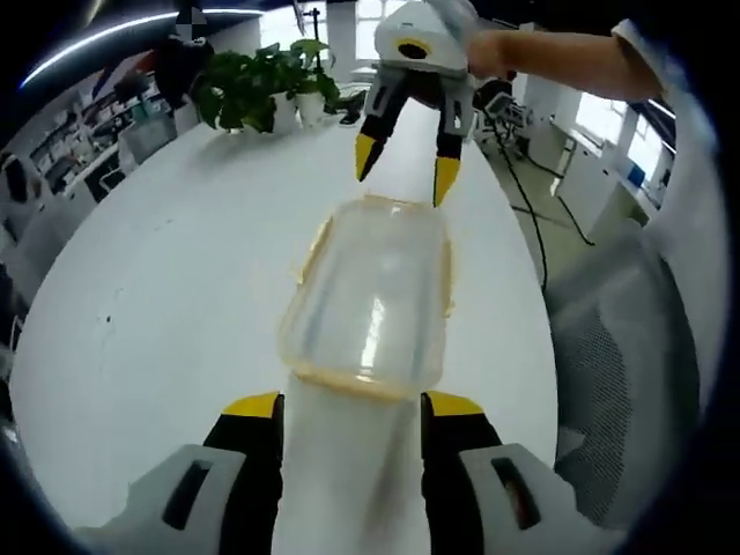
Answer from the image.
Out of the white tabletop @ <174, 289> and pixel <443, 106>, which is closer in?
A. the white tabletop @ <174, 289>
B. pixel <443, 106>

B

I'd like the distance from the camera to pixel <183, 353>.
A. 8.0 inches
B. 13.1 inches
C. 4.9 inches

A

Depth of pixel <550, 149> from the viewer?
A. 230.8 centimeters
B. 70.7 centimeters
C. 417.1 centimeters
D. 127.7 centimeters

A

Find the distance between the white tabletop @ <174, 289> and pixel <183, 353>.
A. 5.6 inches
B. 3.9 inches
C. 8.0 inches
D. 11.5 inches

B

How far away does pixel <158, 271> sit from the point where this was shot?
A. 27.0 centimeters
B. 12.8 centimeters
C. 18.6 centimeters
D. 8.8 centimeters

A

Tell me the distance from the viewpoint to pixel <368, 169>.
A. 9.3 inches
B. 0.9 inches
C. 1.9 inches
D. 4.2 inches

A

